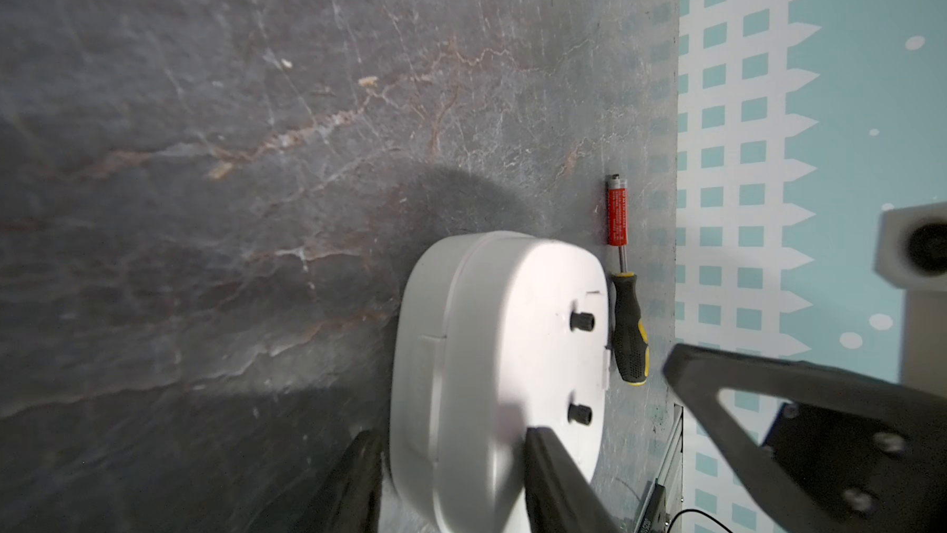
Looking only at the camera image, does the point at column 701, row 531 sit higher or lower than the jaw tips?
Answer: lower
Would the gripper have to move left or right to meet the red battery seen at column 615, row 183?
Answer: right
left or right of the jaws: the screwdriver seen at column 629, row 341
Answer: right
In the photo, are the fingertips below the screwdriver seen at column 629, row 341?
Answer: yes
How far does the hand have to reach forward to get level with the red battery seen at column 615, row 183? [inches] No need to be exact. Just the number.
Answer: 8
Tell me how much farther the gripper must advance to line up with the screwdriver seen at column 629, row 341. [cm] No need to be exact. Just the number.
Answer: 16
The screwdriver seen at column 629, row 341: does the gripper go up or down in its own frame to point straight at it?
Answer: down
